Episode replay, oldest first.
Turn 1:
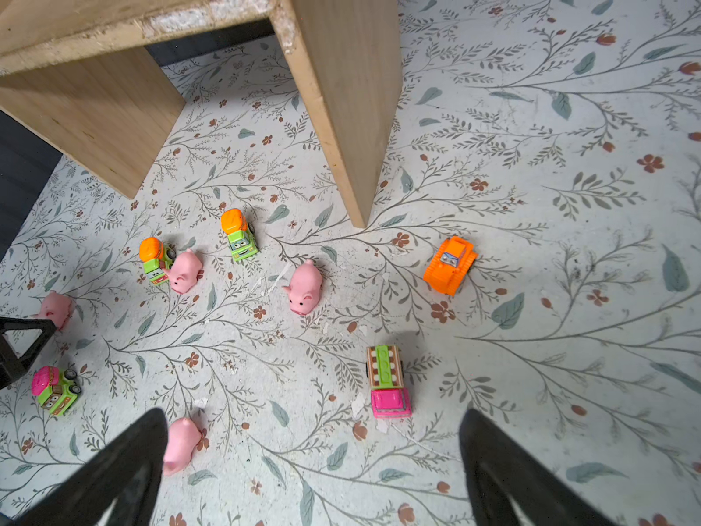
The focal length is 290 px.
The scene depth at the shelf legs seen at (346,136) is nine inches.
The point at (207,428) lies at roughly eleven inches from the camera.
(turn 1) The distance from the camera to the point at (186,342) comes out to twelve inches.
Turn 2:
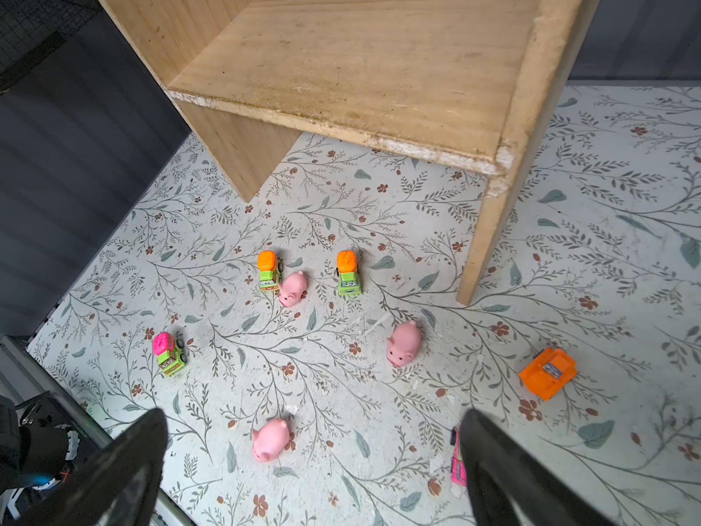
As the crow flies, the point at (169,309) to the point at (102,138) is sixteen inches.
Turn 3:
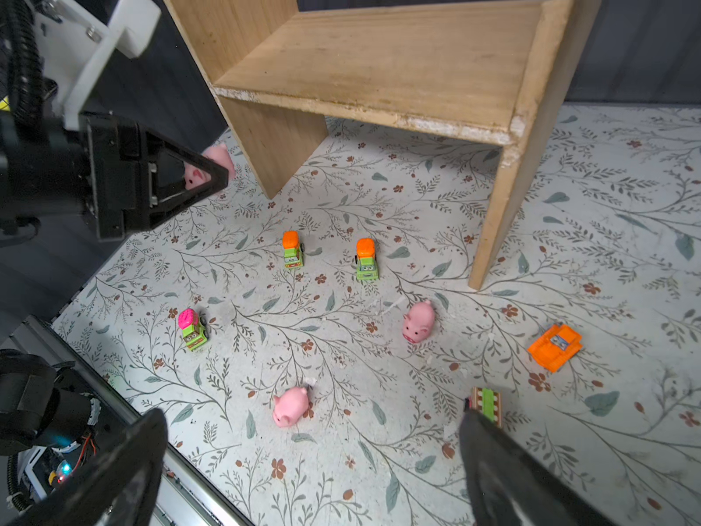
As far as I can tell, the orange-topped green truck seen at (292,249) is eighteen inches from the camera.
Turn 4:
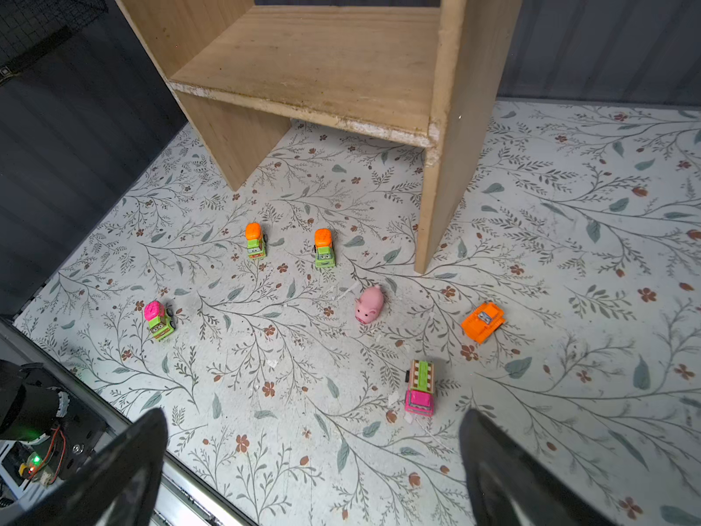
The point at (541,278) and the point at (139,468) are eighteen inches apart.
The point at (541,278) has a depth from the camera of sixteen inches.
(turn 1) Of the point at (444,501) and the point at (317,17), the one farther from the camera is the point at (444,501).
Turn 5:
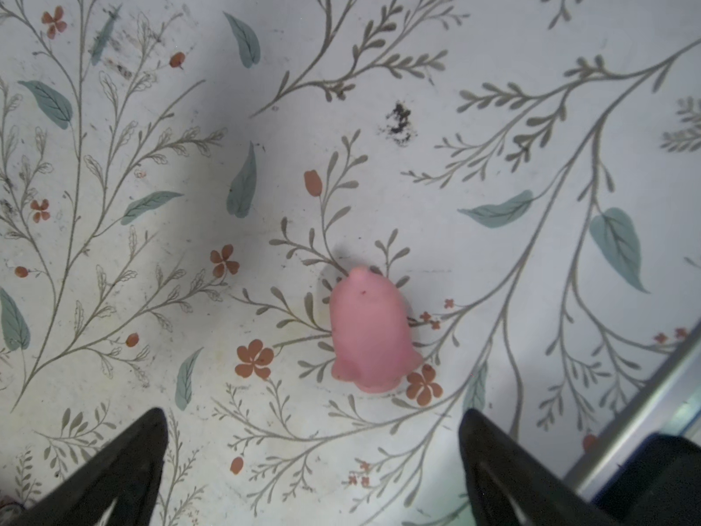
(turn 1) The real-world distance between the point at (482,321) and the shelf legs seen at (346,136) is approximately seven inches.
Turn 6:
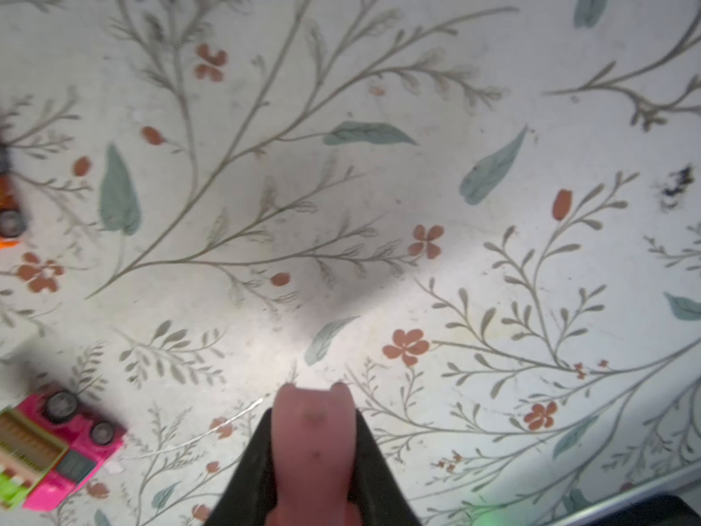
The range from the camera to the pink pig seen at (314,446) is three inches.
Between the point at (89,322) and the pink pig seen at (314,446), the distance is five inches.
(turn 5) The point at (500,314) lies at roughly five inches from the camera.
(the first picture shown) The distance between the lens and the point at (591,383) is nine inches.
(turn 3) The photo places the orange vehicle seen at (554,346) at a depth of thirteen inches.
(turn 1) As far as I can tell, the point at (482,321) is ten inches from the camera.
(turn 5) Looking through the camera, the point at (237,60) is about five inches away.
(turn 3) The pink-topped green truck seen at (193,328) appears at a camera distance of sixteen inches.
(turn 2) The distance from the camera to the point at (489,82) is nine inches.
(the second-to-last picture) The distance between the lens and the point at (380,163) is five inches.
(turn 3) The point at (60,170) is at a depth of six inches.
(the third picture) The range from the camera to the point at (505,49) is eleven inches.
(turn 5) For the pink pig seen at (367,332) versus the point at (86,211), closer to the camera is the pink pig seen at (367,332).
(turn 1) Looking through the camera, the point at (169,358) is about twelve inches away.
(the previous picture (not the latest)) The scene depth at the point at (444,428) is five inches.
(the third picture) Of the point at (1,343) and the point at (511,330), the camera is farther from the point at (1,343).
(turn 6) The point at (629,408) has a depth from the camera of six inches.
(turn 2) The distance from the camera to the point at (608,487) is eleven inches.
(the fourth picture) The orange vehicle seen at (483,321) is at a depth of fourteen inches.
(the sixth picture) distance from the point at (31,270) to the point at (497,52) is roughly eight inches
